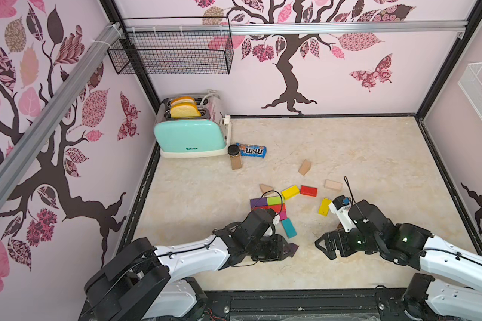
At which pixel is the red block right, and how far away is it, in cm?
(306, 191), 98.5 cm
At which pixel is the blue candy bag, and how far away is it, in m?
(248, 150), 1.100 m
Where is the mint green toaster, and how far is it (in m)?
(189, 125), 0.976 m
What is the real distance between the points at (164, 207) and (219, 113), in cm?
39.4
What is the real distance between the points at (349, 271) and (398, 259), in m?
0.304
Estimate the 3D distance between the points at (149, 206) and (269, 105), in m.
0.635
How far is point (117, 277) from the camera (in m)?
0.450
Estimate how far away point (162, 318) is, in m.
0.736
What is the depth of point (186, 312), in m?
0.622
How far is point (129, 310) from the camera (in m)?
0.413
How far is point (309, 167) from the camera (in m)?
1.032
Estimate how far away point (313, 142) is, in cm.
114.9
